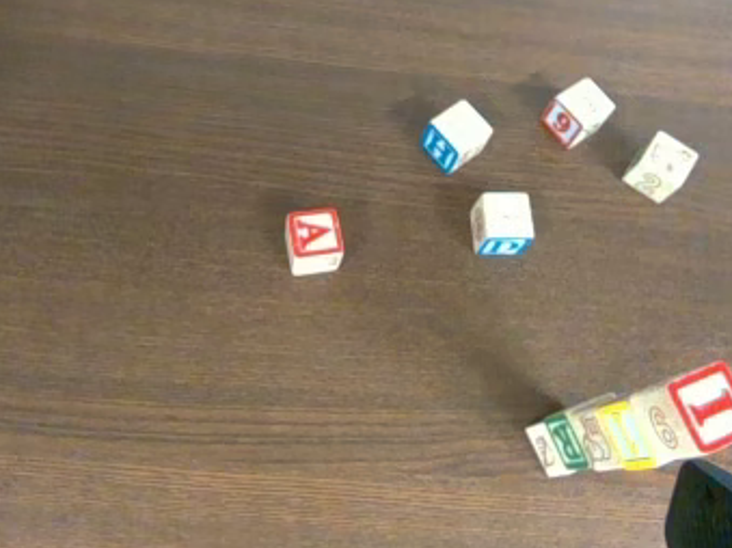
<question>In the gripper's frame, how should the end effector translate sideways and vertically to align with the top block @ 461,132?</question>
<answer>Shift 8.4 cm right and 5.5 cm down.</answer>
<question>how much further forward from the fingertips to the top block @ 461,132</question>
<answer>I'd say 37.1 cm.</answer>
